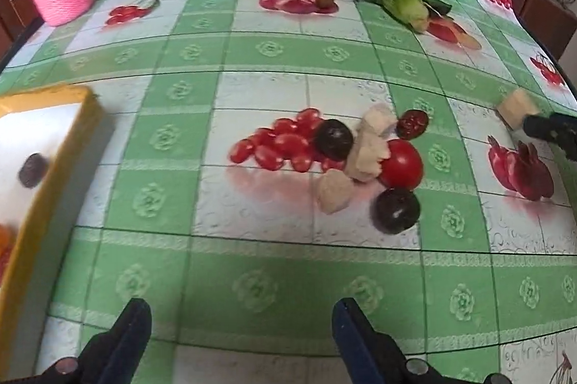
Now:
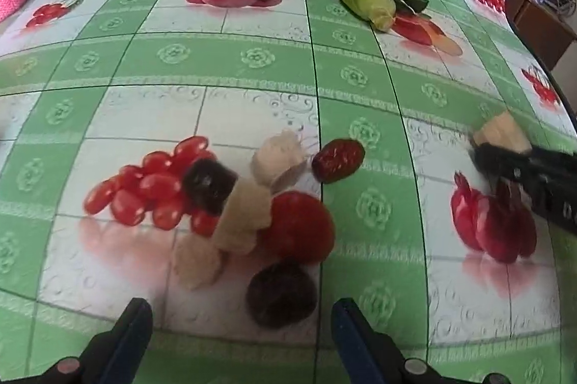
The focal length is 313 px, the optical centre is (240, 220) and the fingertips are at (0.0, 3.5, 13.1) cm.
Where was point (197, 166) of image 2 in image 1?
[326, 125]
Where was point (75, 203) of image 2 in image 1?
[220, 156]
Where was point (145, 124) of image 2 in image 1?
[266, 99]
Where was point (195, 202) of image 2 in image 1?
[324, 151]
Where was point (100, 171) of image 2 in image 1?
[236, 132]
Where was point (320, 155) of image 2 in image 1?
[402, 119]
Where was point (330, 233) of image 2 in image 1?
[422, 169]
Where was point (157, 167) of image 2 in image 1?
[286, 128]
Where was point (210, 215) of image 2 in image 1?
[335, 161]
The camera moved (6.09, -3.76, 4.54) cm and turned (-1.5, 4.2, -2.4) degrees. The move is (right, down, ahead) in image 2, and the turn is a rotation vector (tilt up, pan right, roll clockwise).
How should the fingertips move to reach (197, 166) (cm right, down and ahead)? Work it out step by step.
Same point in image 1: (326, 125)
Lens distortion: too large to triangulate
Estimated depth ≈ 13.4 cm
Right of the camera = (x - centre x) · depth / focal length = (197 - 240) · 13.4 / 313 = -1.8 cm
Down from the camera = (y - centre y) · depth / focal length = (166 - 220) · 13.4 / 313 = -2.3 cm
From the fingertips = (right, down, depth) - fingertips = (-1.8, -2.3, 13.4) - (0.0, 3.5, 13.1) = (-1.8, -5.8, 0.3) cm
Between the fingers? no
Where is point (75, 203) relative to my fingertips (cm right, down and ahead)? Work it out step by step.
Same point in image 1: (220, 156)
Lens distortion: too large to triangulate
Estimated depth ≈ 14.8 cm
Right of the camera ≈ -8.6 cm
Down from the camera ≈ -0.9 cm
From the fingertips = (right, down, depth) - fingertips = (-8.6, -0.9, 14.8) - (0.0, 3.5, 13.1) = (-8.6, -4.4, 1.7) cm
Between the fingers? no
